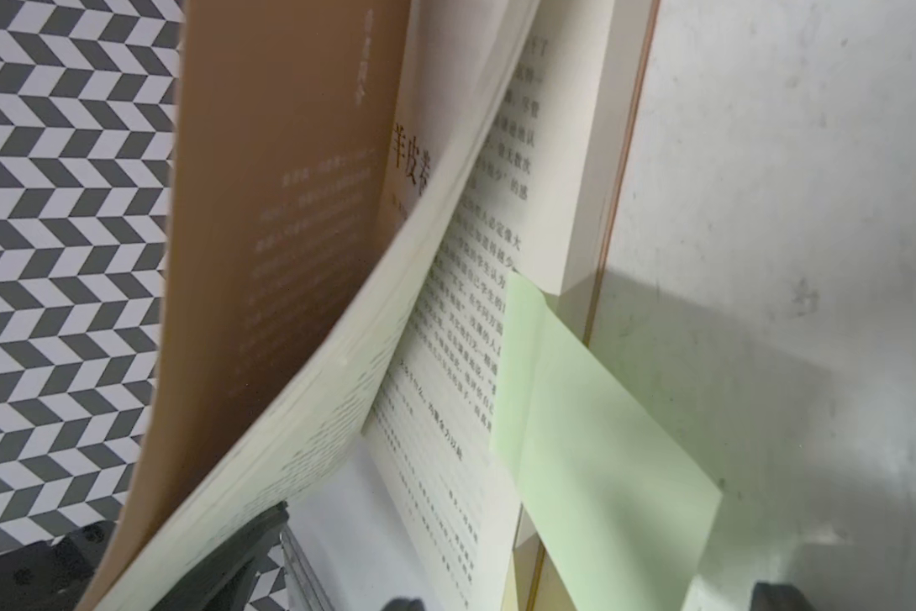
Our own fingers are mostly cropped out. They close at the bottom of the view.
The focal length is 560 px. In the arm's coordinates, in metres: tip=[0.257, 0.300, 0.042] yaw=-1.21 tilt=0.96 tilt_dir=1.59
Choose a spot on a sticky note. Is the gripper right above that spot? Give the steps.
Sticky note: at (618, 495)
Going straight down, the gripper lands at: (531, 605)
Gap right in the image ≈ -0.007 m (measured in the arm's xy plane; from this camera angle, the point appears right of the landing spot)
Gap up in the image ≈ 0.008 m
Image right, in the arm's axes = (cos(yaw), sin(yaw)) = (cos(-1.21), sin(-1.21)) = (0.353, -0.936)
Image up, in the arm's axes = (-sin(yaw), cos(yaw)) = (0.936, 0.353)
Move = gap right × image right + gap up × image up = -0.007 × (0.353, -0.936) + 0.008 × (0.936, 0.353) = (0.005, 0.009) m
Target = tip + move = (0.257, 0.300) + (0.005, 0.009) = (0.262, 0.309) m
Length of the move = √(0.005² + 0.009²) = 0.010 m
Lined up (within 0.02 m)? 0.010 < 0.02, so yes
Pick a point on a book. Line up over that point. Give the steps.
Book: at (371, 40)
Going straight down, the gripper lands at: (531, 605)
Gap right in the image ≈ -0.080 m
Gap up in the image ≈ 0.097 m
Image right, in the arm's axes = (cos(yaw), sin(yaw)) = (cos(-1.21), sin(-1.21)) = (0.353, -0.936)
Image up, in the arm's axes = (-sin(yaw), cos(yaw)) = (0.936, 0.353)
Move = gap right × image right + gap up × image up = -0.080 × (0.353, -0.936) + 0.097 × (0.936, 0.353) = (0.063, 0.109) m
Target = tip + move = (0.257, 0.300) + (0.063, 0.109) = (0.320, 0.409) m
Length of the move = √(0.063² + 0.109²) = 0.126 m
Already lined up (within 0.02 m)? 0.126 ≥ 0.02, so no
